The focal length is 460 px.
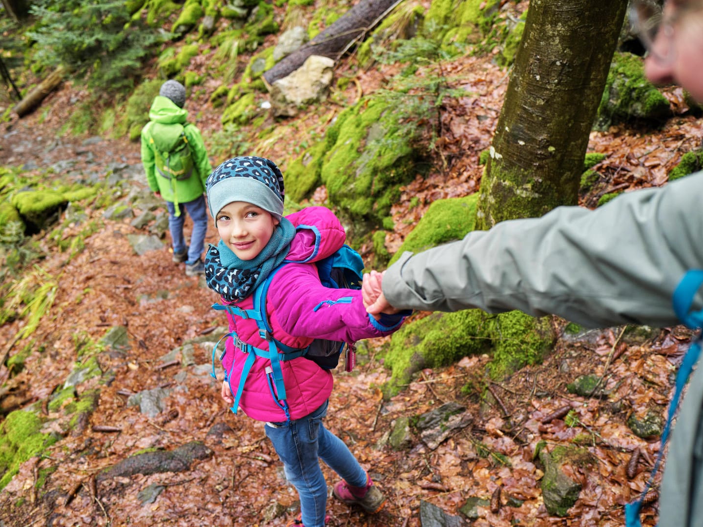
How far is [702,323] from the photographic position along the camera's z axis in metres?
1.06

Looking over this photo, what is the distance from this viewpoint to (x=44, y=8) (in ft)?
39.9

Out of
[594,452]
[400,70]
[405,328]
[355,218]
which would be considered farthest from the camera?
[400,70]

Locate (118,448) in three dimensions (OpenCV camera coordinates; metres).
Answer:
(-2.16, 1.71, 4.20)

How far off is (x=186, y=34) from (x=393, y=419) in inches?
567

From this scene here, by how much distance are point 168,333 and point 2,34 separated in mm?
18427

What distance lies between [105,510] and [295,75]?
8.63 m

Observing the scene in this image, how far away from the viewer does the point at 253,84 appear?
11319 millimetres

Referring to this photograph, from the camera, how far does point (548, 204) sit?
3464 millimetres

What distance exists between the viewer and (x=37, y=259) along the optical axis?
8436 mm

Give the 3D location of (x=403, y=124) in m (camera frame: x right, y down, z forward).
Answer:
(0.68, -1.83, 6.08)

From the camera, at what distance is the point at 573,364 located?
3.58 meters

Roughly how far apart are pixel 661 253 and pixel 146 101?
46.5 ft

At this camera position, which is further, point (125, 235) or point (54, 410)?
point (125, 235)

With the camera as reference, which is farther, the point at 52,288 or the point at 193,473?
the point at 52,288

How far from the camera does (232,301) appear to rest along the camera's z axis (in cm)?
244

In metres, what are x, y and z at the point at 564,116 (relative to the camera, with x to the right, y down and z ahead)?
(1.43, -0.99, 3.14)

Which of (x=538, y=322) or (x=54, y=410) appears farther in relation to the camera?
(x=54, y=410)

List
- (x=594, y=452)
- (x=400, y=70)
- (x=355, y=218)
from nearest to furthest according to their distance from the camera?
(x=594, y=452), (x=355, y=218), (x=400, y=70)

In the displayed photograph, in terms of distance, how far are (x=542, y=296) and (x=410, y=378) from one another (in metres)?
3.02

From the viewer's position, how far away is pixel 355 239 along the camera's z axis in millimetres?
6247

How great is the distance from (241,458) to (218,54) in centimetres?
1198

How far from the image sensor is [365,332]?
2017 mm
